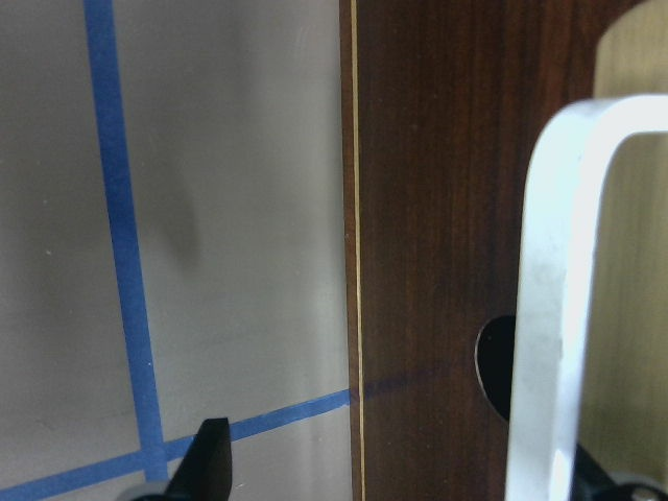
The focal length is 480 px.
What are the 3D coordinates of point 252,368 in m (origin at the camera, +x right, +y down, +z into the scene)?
(-0.042, 0.058, 0.240)

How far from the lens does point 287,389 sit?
0.25m

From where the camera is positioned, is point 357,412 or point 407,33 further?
point 357,412

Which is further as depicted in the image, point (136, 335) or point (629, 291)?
point (136, 335)

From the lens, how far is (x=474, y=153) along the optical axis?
16.0 cm

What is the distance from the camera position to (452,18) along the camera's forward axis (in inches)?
6.33

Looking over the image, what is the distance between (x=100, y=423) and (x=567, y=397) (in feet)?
0.62

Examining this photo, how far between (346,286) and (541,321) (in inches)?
6.29

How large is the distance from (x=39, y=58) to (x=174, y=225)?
78mm

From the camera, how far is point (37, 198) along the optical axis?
184 mm

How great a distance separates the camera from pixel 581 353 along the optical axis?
0.333 feet

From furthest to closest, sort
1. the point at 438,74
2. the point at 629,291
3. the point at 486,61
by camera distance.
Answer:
the point at 438,74, the point at 486,61, the point at 629,291

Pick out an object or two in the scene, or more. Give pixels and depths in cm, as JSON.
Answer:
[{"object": "drawer", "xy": [449, 209], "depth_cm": 17.5}, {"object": "pale bow-shaped handle", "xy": [548, 314], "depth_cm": 10.1}]

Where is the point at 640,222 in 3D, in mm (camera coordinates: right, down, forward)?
(67, -7, 107)

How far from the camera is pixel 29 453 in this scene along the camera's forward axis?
198mm

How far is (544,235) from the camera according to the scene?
0.322 feet

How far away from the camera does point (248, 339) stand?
9.31 inches

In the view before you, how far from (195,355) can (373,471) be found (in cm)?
11.3
